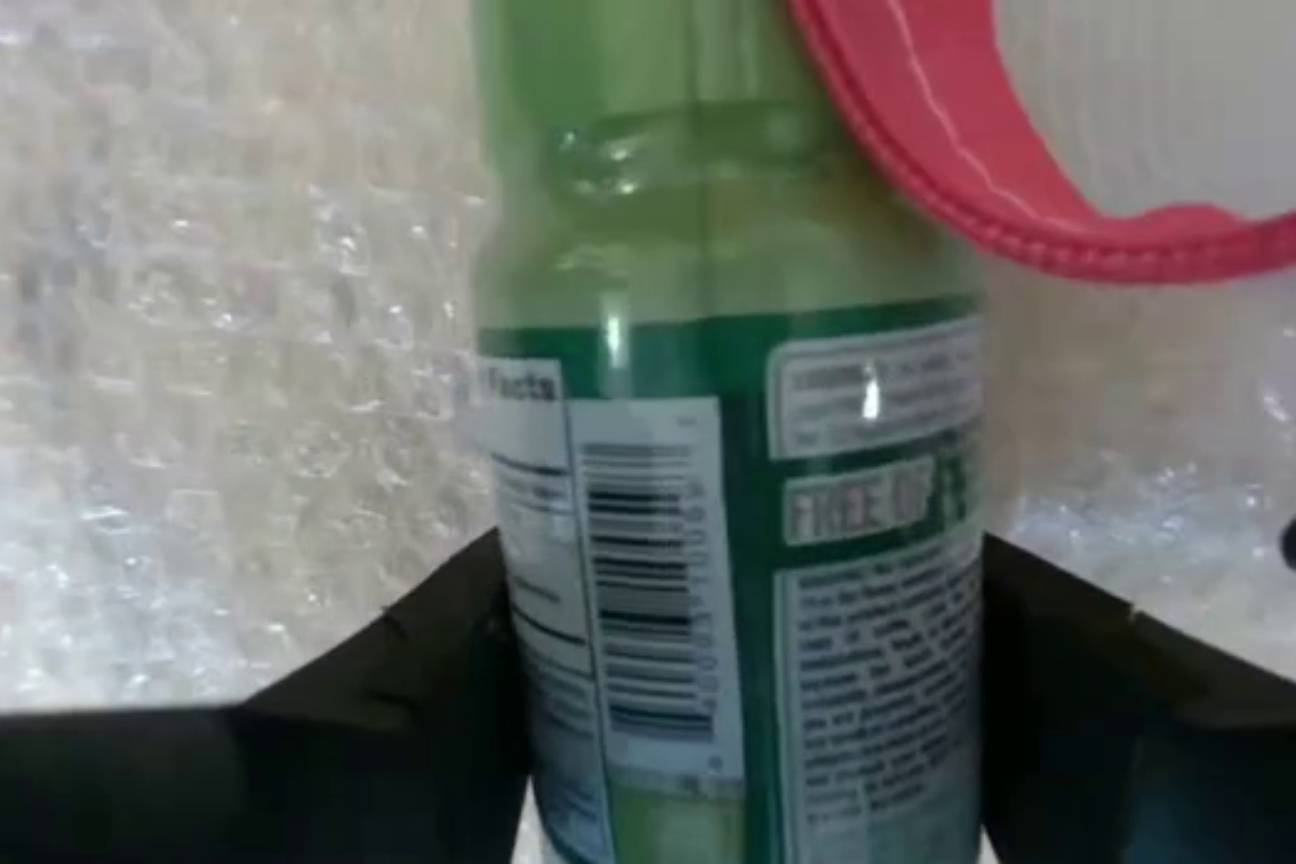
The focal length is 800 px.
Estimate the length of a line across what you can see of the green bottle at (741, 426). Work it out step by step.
Actual size ≈ 4.4 cm
Opposite edges: (486, 429), (980, 424)
Size in the image = √((980 − 486)² + (429 − 424)²) = 494 px
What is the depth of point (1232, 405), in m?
0.111
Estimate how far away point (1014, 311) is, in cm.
11.2
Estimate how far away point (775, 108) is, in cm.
6.4
